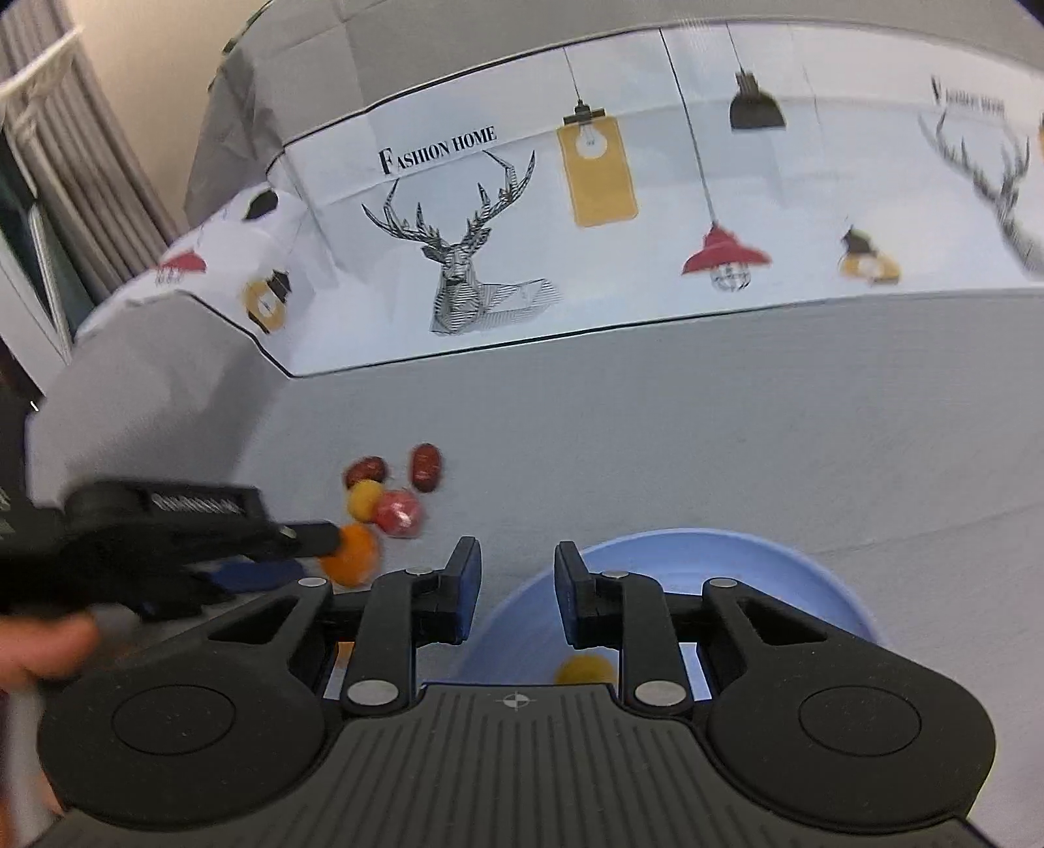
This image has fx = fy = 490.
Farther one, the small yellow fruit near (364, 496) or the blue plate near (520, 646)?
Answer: the small yellow fruit
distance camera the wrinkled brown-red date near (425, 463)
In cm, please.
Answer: 31.6 cm
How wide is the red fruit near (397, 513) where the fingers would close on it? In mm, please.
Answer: 31 mm
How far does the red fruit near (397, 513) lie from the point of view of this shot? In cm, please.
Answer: 28.6 cm
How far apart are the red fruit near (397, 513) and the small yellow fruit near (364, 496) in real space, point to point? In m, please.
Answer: 0.036 m
